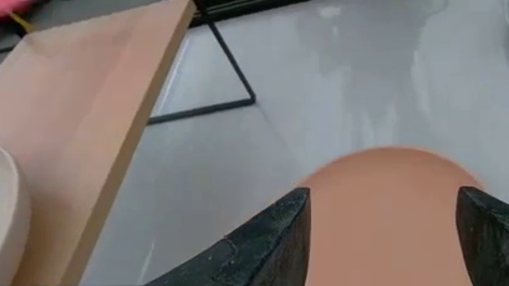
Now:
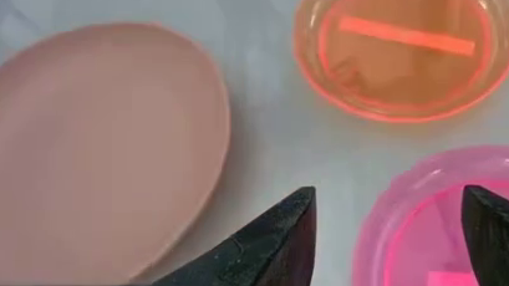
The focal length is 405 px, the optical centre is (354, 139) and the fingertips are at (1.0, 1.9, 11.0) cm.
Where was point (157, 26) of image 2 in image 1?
[422, 150]
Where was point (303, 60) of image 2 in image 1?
out of view
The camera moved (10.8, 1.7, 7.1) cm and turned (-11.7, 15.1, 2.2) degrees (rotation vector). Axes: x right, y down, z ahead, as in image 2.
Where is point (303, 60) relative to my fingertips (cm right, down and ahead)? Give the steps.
In image 1: out of view, so can't triangulate
Estimated depth ≈ 28.4 cm
Right of the camera = (x - centre x) · depth / focal length = (303 - 354) · 28.4 / 405 = -3.6 cm
Down from the camera = (y - centre y) · depth / focal length = (60 - 139) · 28.4 / 405 = -5.5 cm
Offset = (right, down, depth) - fingertips = (-3.6, -5.5, 28.4) - (1.0, 1.9, 11.0) = (-4.6, -7.4, 17.4) cm
Between the fingers? no
